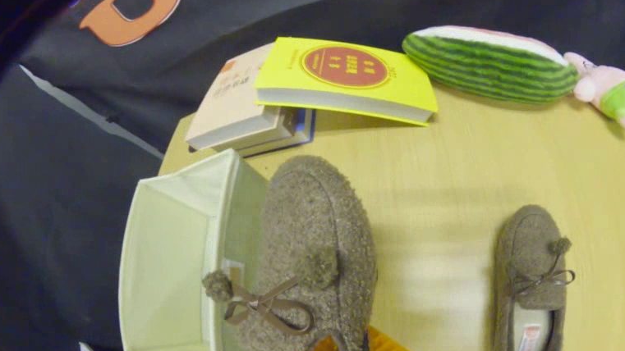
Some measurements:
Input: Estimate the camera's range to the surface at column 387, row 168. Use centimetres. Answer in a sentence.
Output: The estimated depth of the surface at column 387, row 168 from the camera is 37.8 centimetres.
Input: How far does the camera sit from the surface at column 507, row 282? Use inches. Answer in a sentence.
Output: The surface at column 507, row 282 lies at roughly 7.6 inches from the camera.
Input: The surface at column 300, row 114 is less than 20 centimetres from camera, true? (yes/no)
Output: no
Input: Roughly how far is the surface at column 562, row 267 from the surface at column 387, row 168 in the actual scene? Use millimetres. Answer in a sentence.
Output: The vector from the surface at column 562, row 267 to the surface at column 387, row 168 has a length of 283 millimetres.
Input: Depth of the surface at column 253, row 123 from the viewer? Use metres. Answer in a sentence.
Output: Looking through the camera, the surface at column 253, row 123 is about 0.386 metres away.
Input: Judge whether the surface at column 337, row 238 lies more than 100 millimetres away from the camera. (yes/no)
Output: yes
